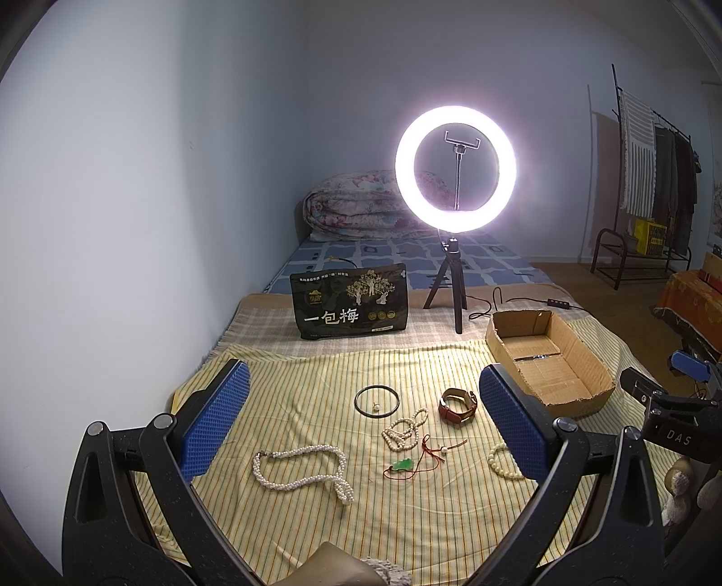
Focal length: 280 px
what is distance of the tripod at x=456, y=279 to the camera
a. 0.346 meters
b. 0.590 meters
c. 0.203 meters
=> b. 0.590 meters
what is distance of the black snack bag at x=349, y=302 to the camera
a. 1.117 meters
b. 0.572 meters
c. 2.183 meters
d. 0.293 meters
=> b. 0.572 meters
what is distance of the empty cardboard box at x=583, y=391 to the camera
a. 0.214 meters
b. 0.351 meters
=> b. 0.351 meters
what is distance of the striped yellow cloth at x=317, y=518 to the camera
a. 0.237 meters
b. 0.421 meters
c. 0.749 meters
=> a. 0.237 meters
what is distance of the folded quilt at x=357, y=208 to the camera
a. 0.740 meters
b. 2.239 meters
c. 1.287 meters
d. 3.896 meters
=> c. 1.287 meters
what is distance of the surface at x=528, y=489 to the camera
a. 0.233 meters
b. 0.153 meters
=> a. 0.233 meters
